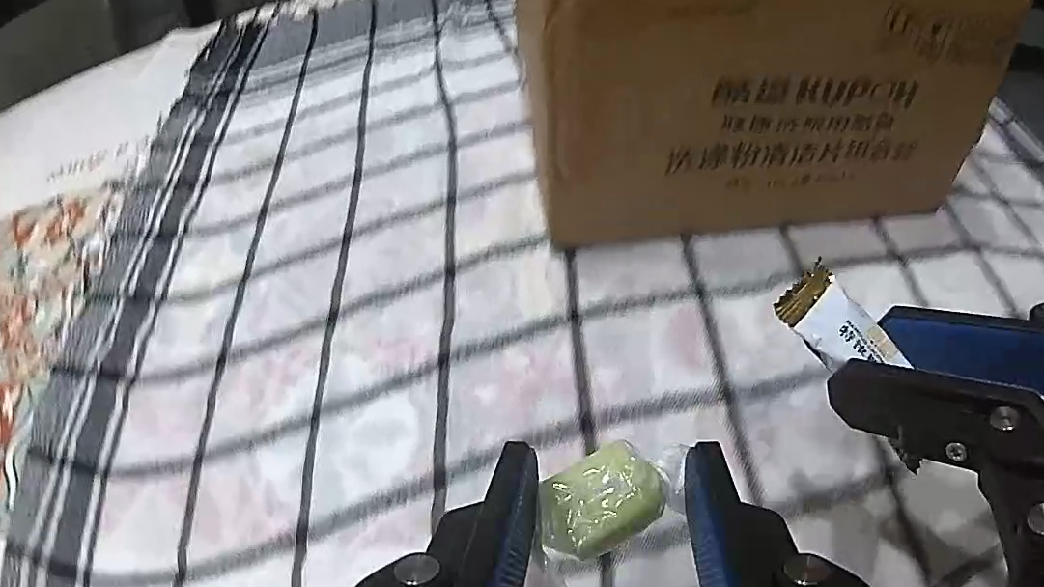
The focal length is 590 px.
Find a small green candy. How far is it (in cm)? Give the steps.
Position in the image: (601, 511)
Edges: (574, 462), (624, 545)
Size in pixels = √((624 - 574)² + (545 - 462)²) = 97 px
Real size ≈ 2.0 cm
Distance = focal length · real size / size in pixels = 590 · 2.0 / 97 = 12.2 cm
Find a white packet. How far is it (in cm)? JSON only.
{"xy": [831, 321], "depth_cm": 14.2}
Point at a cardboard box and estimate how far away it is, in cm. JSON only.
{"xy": [753, 60], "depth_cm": 21.5}
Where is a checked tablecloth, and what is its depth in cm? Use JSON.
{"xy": [328, 272], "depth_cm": 27.9}
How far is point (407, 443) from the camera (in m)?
0.223
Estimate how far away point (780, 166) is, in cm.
26.7
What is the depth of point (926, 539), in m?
0.200
